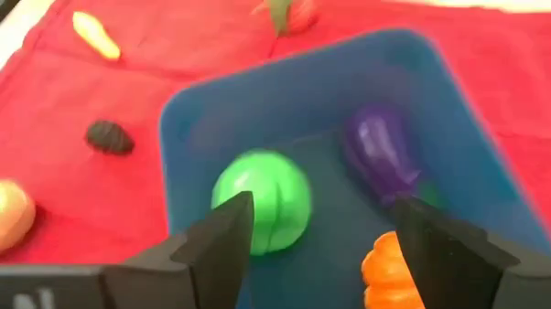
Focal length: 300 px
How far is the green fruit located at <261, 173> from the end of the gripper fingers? The gap from the gripper tips to the green fruit located at <261, 173> is around 39 millimeters.
